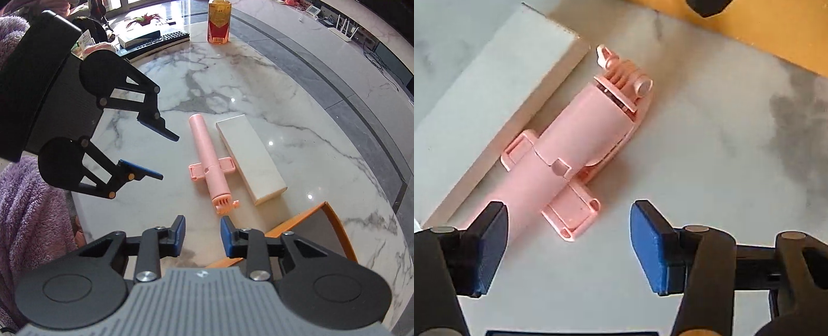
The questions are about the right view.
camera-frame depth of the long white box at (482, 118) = 255 mm
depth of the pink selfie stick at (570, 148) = 224 mm
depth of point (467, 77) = 268 mm
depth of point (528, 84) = 254 mm
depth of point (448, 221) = 267 mm
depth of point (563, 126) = 224 mm
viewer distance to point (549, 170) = 226 mm
